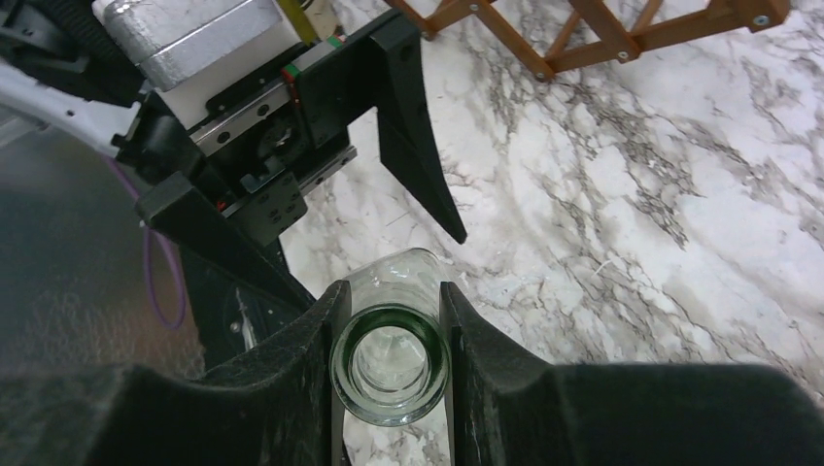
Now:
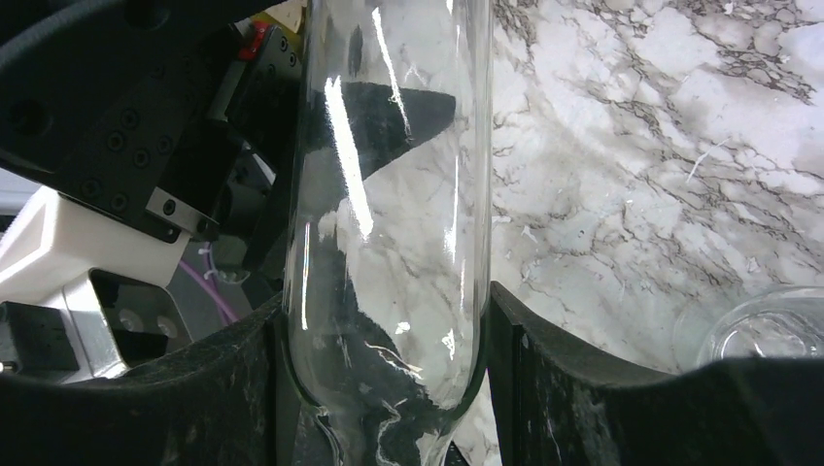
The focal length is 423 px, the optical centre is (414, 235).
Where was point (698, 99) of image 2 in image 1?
[615, 219]
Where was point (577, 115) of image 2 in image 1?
[529, 199]
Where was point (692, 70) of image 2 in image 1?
[617, 197]
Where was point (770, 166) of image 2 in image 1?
[648, 283]
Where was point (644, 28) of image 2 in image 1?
[594, 154]
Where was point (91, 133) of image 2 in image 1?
moved
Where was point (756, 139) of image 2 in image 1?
[645, 261]
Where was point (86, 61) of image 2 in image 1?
moved
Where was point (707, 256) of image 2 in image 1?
[591, 337]
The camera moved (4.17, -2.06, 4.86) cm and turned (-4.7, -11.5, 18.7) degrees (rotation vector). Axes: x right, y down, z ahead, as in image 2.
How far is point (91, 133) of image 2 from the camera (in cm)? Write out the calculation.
Same point in image 1: it moved, so can't triangulate
Depth by eye ~ 11.2 cm
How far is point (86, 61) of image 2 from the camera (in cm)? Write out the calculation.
Same point in image 1: it moved, so can't triangulate
Depth by eye ~ 8.9 cm
